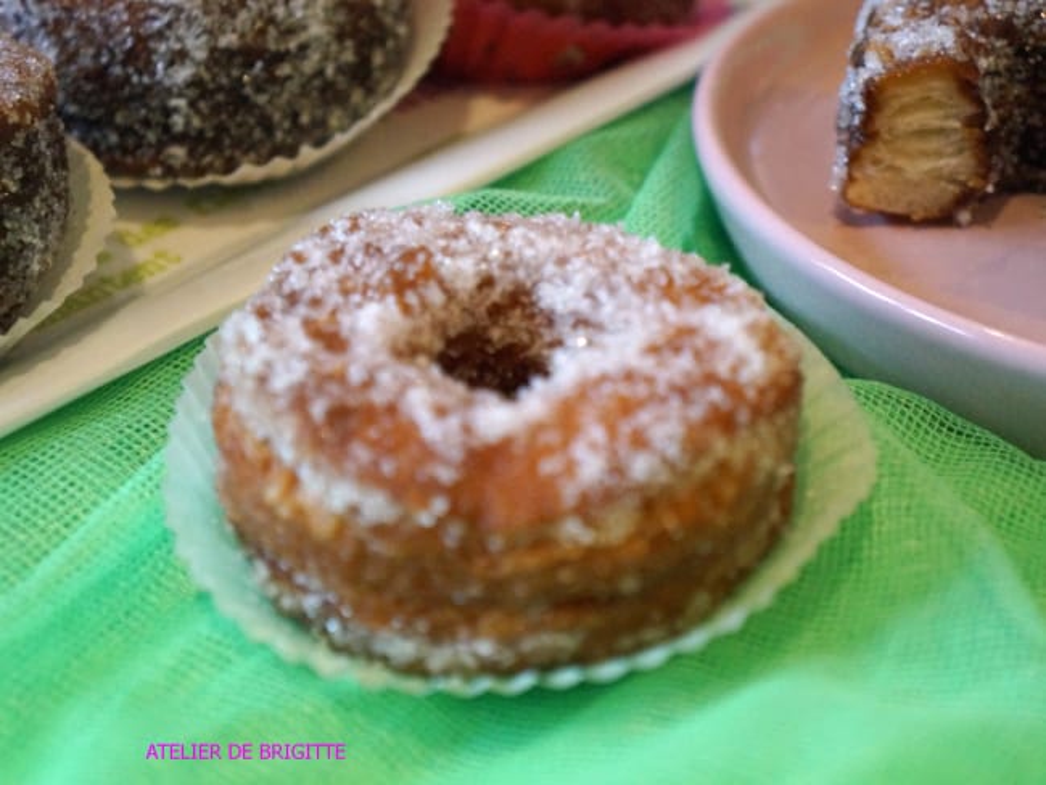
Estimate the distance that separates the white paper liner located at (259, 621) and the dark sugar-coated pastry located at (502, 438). ~4.5 centimetres
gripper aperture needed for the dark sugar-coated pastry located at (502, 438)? ~7.9 centimetres
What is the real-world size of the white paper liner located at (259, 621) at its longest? ~10.2 centimetres
